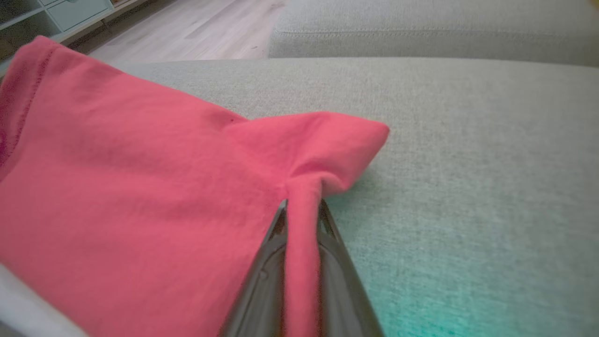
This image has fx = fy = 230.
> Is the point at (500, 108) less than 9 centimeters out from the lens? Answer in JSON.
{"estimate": false}
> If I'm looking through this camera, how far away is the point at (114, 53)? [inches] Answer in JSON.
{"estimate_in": 57.4}
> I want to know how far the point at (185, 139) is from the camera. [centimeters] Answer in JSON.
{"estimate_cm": 11.3}
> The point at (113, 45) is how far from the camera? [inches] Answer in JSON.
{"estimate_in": 61.9}
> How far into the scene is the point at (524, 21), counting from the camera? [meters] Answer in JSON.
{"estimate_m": 0.301}
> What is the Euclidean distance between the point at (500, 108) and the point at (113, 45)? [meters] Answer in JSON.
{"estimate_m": 2.252}
